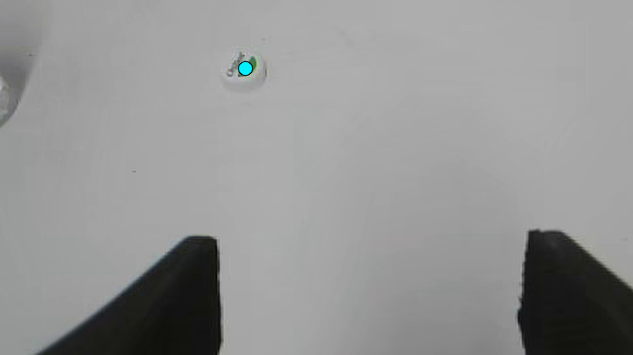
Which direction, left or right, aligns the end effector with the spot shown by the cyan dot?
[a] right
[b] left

[b]

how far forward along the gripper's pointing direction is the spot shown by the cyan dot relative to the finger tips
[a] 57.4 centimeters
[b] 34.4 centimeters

[b]

